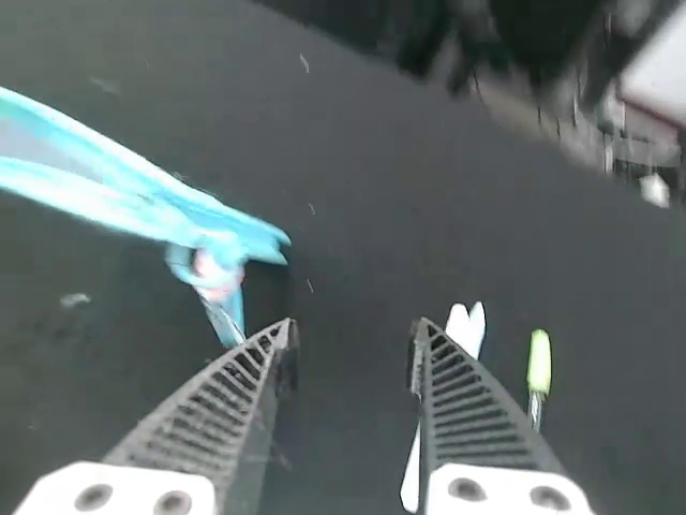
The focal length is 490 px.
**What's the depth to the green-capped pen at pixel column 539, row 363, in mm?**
354 millimeters.

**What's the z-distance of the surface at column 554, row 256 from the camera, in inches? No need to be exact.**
15 inches.

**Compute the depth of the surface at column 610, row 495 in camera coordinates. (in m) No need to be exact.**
0.32 meters.

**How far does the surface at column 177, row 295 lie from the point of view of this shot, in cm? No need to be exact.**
35 centimeters.

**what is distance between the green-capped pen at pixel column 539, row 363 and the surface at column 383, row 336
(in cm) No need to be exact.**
12 centimeters.

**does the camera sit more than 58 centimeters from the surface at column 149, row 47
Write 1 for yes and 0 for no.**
0

